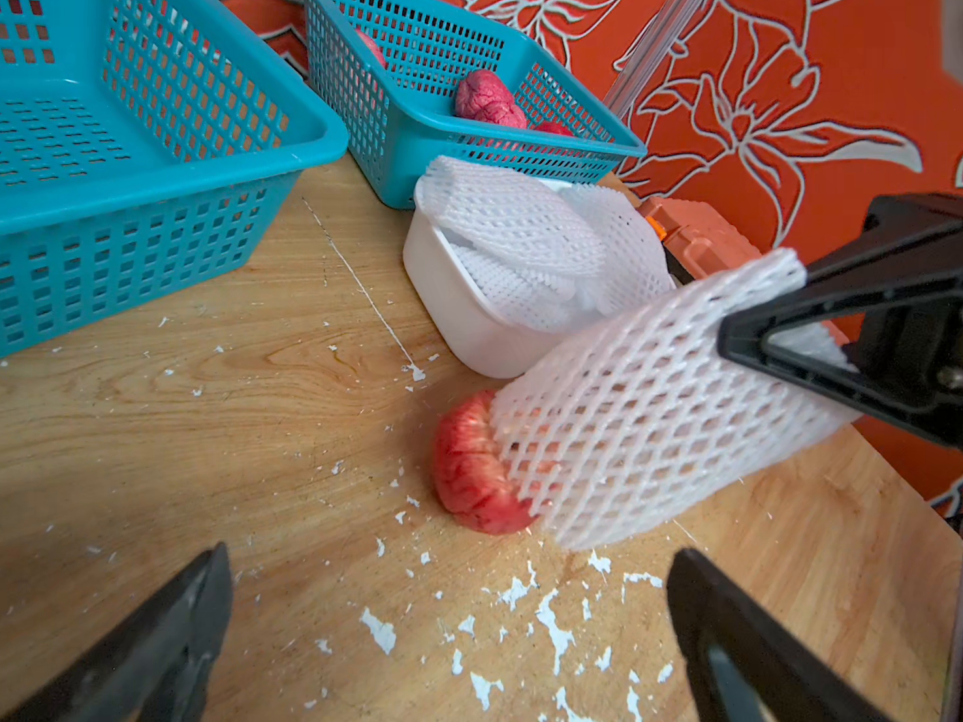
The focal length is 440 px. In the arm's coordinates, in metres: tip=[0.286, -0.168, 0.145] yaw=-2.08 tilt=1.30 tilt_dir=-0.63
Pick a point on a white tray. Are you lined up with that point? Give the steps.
White tray: at (457, 309)
Spot straight below the gripper: (323, 683)
Error right in the picture ≈ 0.042 m
Error up in the picture ≈ 0.185 m
Picture right, in the arm's axes = (cos(yaw), sin(yaw)) = (cos(-2.08), sin(-2.08)) = (-0.487, -0.873)
Picture up, in the arm's axes = (-sin(yaw), cos(yaw)) = (0.873, -0.487)
Move = error right × picture right + error up × picture up = 0.042 × (-0.487, -0.873) + 0.185 × (0.873, -0.487) = (0.141, -0.127) m
New position = tip + move = (0.286, -0.168) + (0.141, -0.127) = (0.427, -0.295) m
Distance to move = √(0.141² + (-0.127)²) = 0.190 m
Lined up (within 0.02 m)? 0.190 ≥ 0.02, so no
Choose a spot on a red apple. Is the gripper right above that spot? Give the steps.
Red apple: at (469, 474)
Spot straight below the gripper: (323, 683)
Error right in the picture ≈ 0.045 m
Error up in the picture ≈ 0.071 m
Picture right, in the arm's axes = (cos(yaw), sin(yaw)) = (cos(-2.08), sin(-2.08)) = (-0.487, -0.873)
Picture up, in the arm's axes = (-sin(yaw), cos(yaw)) = (0.873, -0.487)
Move = error right × picture right + error up × picture up = 0.045 × (-0.487, -0.873) + 0.071 × (0.873, -0.487) = (0.040, -0.074) m
New position = tip + move = (0.286, -0.168) + (0.040, -0.074) = (0.326, -0.242) m
Distance to move = √(0.040² + (-0.074)²) = 0.084 m
Lined up (within 0.02 m)? 0.084 ≥ 0.02, so no
